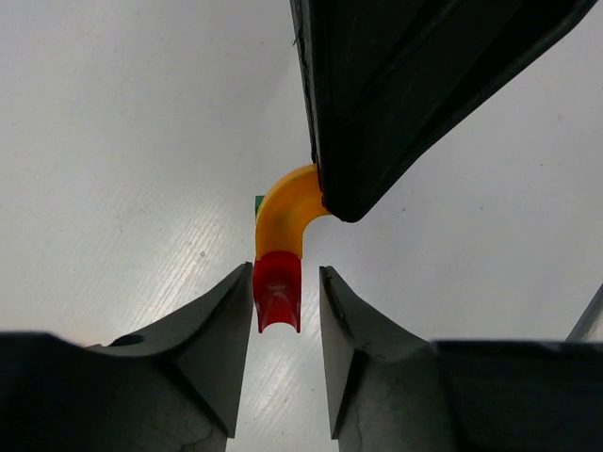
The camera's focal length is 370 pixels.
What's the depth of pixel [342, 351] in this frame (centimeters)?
7.3

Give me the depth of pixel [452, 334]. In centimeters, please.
32.1

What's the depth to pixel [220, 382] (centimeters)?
9.4

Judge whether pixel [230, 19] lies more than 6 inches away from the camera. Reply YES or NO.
YES.

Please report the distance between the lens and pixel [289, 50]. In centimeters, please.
28.3

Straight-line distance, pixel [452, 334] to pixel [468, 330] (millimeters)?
15

